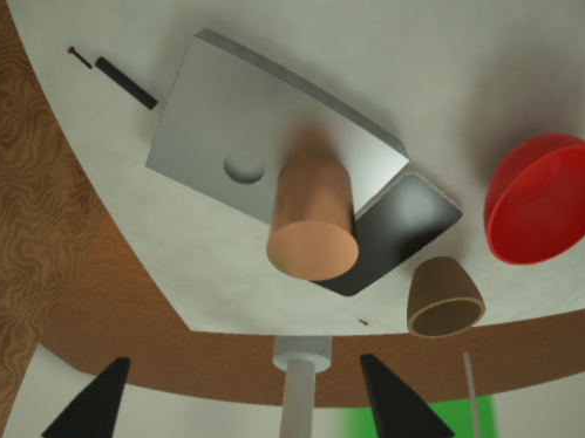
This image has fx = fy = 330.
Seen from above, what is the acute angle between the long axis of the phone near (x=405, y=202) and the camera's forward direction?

around 29 degrees

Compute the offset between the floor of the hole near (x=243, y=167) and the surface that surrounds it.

around 5 mm

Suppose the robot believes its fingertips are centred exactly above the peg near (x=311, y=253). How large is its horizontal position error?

around 27 mm

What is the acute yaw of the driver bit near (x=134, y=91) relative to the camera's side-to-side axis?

around 48 degrees

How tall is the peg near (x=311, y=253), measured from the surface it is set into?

around 61 mm

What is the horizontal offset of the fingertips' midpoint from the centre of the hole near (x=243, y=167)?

around 22 mm

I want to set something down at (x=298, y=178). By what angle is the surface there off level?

around 90 degrees

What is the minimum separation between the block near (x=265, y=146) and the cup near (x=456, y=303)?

around 101 mm

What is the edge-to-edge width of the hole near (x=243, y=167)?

around 28 mm

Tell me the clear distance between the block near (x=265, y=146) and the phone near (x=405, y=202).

around 11 mm

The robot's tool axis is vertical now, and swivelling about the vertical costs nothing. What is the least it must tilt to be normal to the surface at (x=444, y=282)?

around 79 degrees

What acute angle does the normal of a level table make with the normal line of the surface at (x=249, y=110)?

around 0 degrees

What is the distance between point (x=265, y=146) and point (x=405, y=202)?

around 117 mm

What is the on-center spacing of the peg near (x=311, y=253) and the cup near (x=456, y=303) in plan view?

around 180 mm

